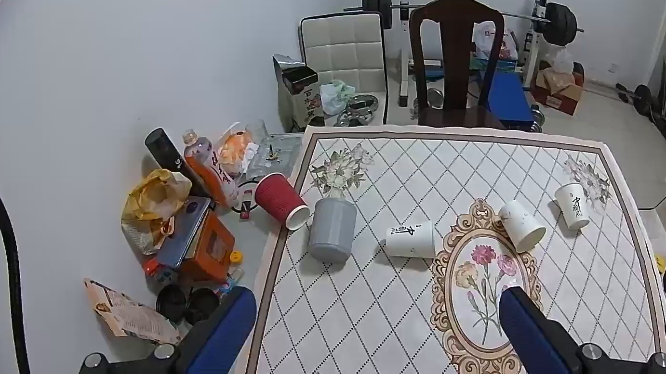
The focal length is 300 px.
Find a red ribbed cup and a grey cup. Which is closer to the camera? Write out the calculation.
Red ribbed cup: at (281, 201), depth: about 55.7 cm
Grey cup: at (332, 229), depth: about 50.1 cm
Compare the depths: 50.1 < 55.7
Closer to the camera: grey cup
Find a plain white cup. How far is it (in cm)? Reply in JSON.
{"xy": [521, 225], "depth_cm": 48.6}
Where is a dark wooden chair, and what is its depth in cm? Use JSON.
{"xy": [454, 58], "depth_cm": 112.0}
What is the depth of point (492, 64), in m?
1.13
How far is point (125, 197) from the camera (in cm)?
43.2
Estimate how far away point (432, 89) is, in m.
1.93
